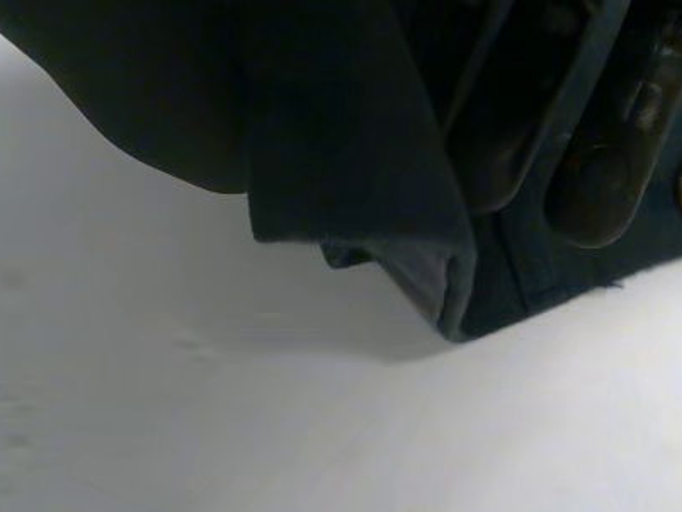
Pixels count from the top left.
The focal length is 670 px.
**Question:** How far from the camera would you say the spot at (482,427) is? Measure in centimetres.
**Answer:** About 37.3 centimeters

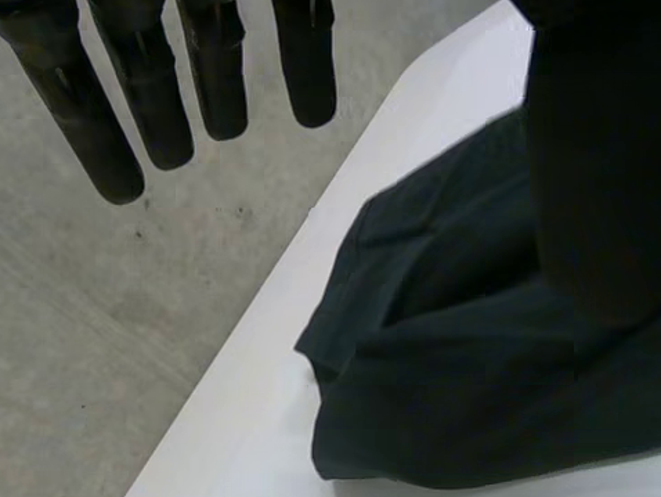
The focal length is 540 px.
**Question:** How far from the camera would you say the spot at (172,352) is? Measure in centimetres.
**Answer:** About 58.4 centimeters

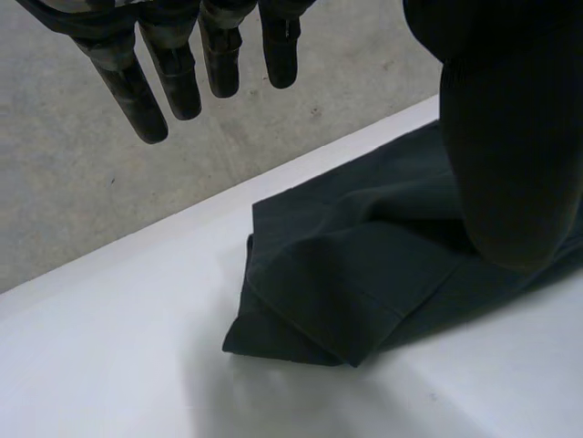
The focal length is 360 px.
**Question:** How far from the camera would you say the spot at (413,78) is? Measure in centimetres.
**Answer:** About 83.8 centimeters

